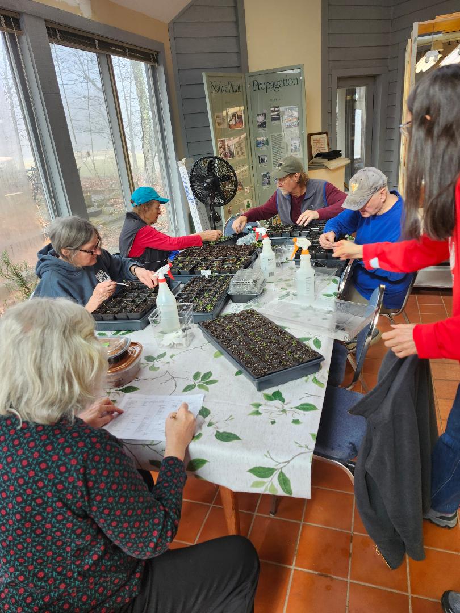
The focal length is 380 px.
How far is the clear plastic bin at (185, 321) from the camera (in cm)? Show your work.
Edge pixels: (178, 302), (178, 349)
Physical size ~ 20.3 cm
Size in pixels = 349 - 302 = 47 px
Distance = focal length * physical size / size in pixels = 380 * 20.3 / 47 = 164.1 cm
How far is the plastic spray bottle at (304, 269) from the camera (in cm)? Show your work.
Edge pixels: (305, 238), (306, 300)
Physical size ~ 29.0 cm
Size in pixels = sqrt((306 - 305)**2 + (300 - 238)**2) = 62 px
Distance = focal length * physical size / size in pixels = 380 * 29.0 / 62 = 177.7 cm
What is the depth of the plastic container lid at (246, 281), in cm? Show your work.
Edge pixels: (230, 281), (265, 281)
Physical size ~ 18.5 cm
Size in pixels = 265 - 230 = 35 px
Distance = focal length * physical size / size in pixels = 380 * 18.5 / 35 = 200.9 cm
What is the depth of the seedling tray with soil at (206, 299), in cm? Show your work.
Edge pixels: (176, 297), (229, 297)
Physical size ~ 27.1 cm
Size in pixels = 229 - 176 = 53 px
Distance = focal length * physical size / size in pixels = 380 * 27.1 / 53 = 194.3 cm
